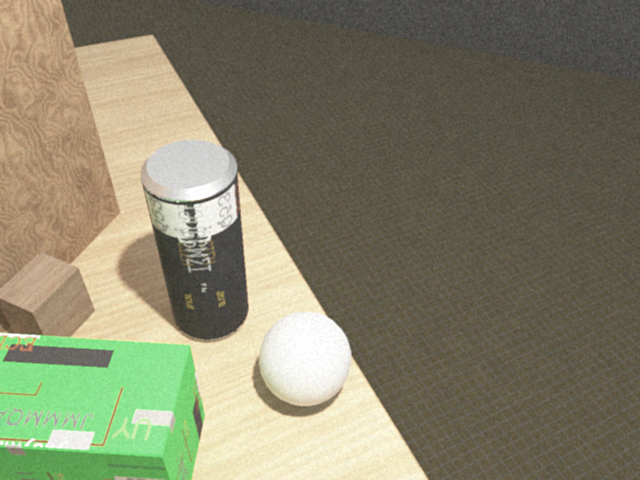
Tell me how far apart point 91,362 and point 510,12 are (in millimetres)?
2665

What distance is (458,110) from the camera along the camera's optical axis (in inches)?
91.62

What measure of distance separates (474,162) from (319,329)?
6.109 feet

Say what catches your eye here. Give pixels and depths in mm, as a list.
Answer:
- can [198,235]: 321 mm
- ball [305,358]: 327 mm

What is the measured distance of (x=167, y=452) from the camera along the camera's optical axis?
26.9 centimetres

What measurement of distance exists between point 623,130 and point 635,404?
1.271 m

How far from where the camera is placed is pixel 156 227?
1.073 feet

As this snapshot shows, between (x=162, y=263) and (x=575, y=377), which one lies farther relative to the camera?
(x=575, y=377)

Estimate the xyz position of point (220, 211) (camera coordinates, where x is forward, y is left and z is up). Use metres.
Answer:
(0.318, 0.055, 0.016)

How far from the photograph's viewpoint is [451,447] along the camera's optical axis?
4.294 feet

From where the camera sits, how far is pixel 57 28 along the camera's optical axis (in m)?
0.363

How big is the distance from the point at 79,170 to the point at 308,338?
219 millimetres

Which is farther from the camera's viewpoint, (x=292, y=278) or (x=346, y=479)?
(x=292, y=278)

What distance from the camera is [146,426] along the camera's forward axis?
26.9 centimetres

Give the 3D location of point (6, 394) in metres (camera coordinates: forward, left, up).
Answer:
(0.278, 0.152, -0.075)

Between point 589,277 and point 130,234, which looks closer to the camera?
point 130,234

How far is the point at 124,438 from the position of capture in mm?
264

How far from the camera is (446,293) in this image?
1.635 m
